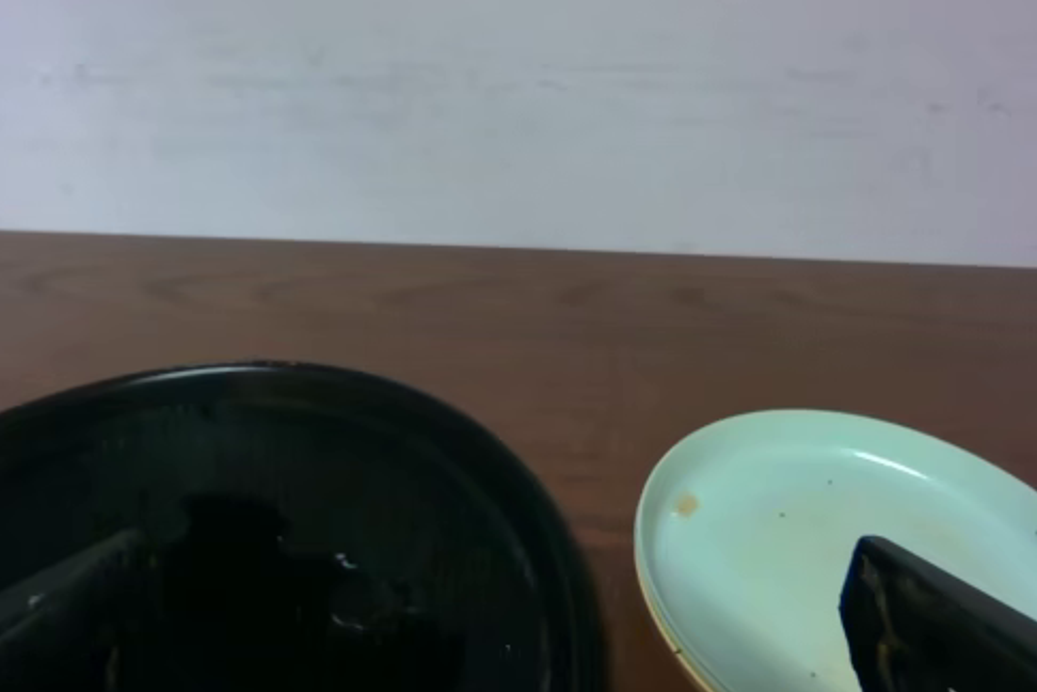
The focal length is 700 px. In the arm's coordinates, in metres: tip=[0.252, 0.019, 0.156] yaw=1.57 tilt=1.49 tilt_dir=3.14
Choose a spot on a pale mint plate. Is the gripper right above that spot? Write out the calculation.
Pale mint plate: pixel (777, 549)
Going straight down, the gripper lands: below the picture
Gap right in the picture ≈ 0.118 m
Gap up in the picture ≈ 0.154 m
Picture right, in the arm's axes = (cos(yaw), sin(yaw)) = (cos(1.57), sin(1.57)) = (0.001, 1.000)
Picture up, in the arm's axes = (-sin(yaw), cos(yaw)) = (-1.000, 0.001)
Move = gap right * picture right + gap up * picture up = 0.118 * (0.001, 1.000) + 0.154 * (-1.000, 0.001) = (-0.154, 0.118) m
New position = tip + move = (0.252, 0.019) + (-0.154, 0.118) = (0.098, 0.137) m
Length of the move = sqrt((-0.154)^2 + 0.118^2) = 0.194 m
Lined up (within 0.02 m)? 0.194 >= 0.02, so no
